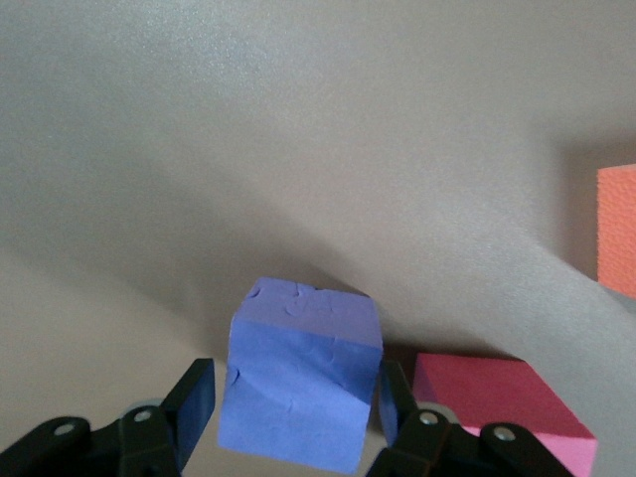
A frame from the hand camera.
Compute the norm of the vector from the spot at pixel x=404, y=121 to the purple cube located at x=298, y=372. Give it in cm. 12.4 cm
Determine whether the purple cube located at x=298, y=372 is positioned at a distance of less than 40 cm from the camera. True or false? true
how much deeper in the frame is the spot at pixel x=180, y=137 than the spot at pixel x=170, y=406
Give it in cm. 7.2 cm
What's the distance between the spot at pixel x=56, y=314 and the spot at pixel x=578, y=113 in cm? 29.0 cm
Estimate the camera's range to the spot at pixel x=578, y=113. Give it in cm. 18.1 cm
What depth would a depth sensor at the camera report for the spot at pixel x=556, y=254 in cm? 19.5 cm
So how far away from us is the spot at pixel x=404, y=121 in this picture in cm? 18.5 cm
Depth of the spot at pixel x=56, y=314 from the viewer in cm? 21.2 cm
